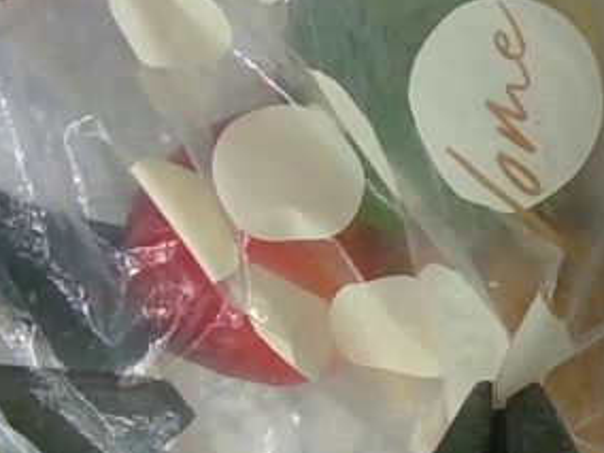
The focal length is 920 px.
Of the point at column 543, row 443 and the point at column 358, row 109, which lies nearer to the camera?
The point at column 543, row 443.
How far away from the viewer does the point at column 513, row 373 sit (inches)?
5.4 inches.
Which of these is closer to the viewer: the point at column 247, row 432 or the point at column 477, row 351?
The point at column 477, row 351.
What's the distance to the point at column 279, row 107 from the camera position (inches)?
6.8 inches.
